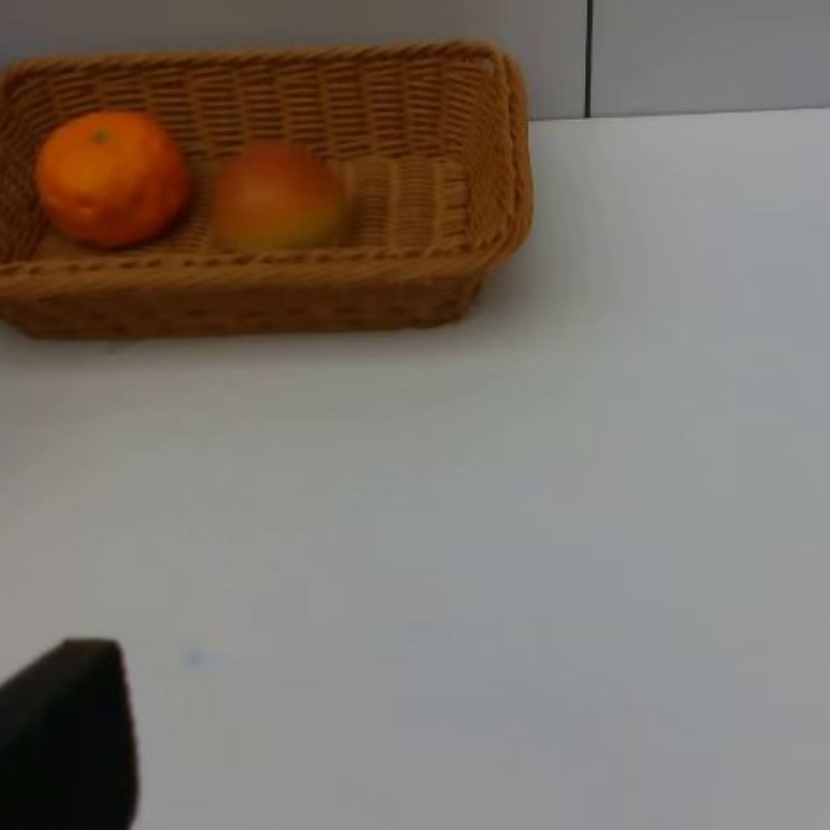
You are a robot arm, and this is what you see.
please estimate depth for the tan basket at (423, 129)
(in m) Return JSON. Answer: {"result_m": 0.595}
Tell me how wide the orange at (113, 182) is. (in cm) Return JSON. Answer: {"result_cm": 7.1}
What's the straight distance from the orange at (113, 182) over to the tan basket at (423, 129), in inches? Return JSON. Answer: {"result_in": 6.6}
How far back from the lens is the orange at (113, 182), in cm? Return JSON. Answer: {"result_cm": 52.1}
